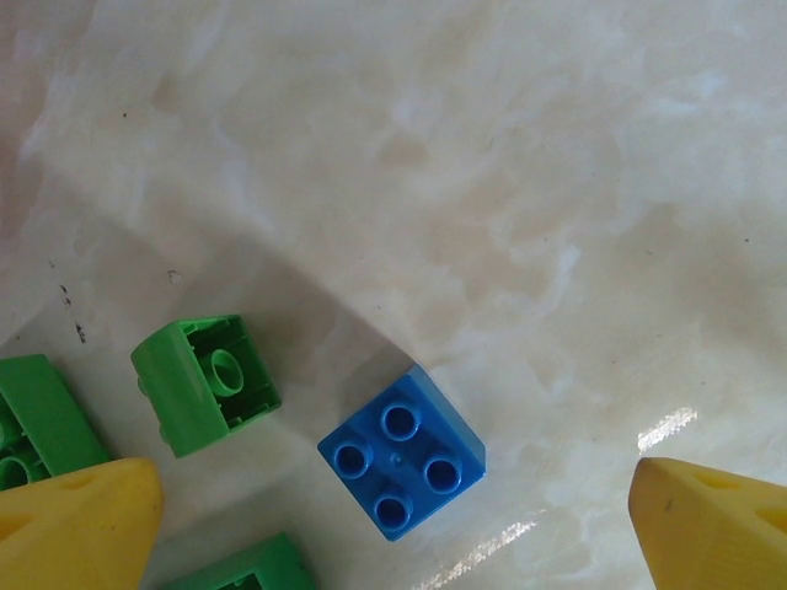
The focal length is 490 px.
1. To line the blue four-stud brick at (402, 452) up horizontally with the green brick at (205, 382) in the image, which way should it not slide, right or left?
right
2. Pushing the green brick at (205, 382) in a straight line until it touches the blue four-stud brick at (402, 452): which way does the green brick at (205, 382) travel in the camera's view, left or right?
right
